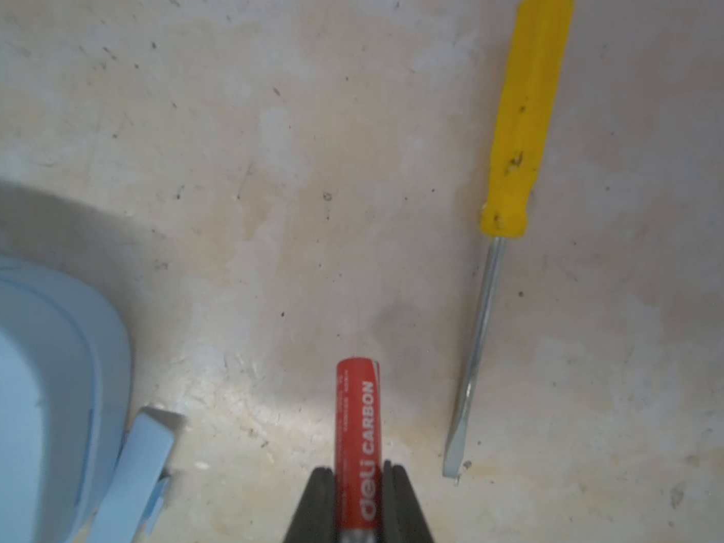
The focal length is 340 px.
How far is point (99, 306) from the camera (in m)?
0.108
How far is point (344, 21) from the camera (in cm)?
11.1
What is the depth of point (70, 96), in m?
0.106
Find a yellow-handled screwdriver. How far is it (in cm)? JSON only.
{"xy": [544, 18], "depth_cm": 9.7}
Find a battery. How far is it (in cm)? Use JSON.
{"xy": [359, 418], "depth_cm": 9.5}
